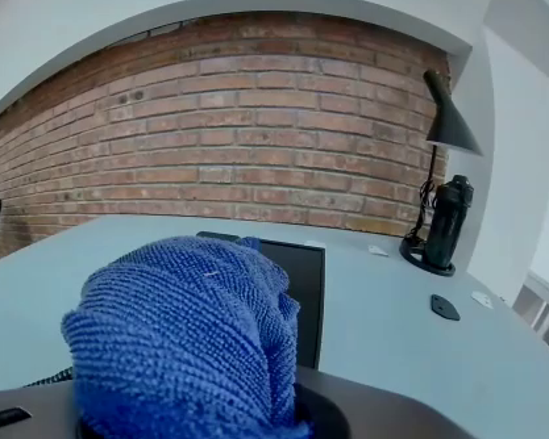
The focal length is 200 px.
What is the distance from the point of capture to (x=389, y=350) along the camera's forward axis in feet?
0.655

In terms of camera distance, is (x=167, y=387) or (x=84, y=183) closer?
(x=167, y=387)

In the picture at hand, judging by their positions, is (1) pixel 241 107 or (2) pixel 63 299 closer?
(2) pixel 63 299

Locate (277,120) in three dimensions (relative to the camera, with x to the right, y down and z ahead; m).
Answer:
(0.017, -0.295, 0.586)

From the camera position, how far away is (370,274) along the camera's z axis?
380 mm

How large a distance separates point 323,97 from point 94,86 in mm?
827

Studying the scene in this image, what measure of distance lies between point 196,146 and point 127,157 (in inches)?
10.86

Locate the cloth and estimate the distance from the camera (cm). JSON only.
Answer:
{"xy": [187, 341], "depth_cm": 4.6}

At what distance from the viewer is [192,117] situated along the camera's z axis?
570 millimetres

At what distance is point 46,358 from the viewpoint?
0.085 meters

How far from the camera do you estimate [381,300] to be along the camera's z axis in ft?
0.974

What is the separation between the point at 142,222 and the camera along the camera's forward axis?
54.2 cm

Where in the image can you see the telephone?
[306,283]

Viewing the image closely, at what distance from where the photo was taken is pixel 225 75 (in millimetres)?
547

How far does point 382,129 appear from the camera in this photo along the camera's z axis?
0.602 meters

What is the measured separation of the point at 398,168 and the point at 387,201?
0.110 metres

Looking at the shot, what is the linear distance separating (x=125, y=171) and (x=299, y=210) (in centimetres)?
63.1

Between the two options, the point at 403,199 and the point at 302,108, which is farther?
the point at 403,199

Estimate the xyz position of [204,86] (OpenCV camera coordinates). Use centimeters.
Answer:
(-19.2, -42.5, 55.1)
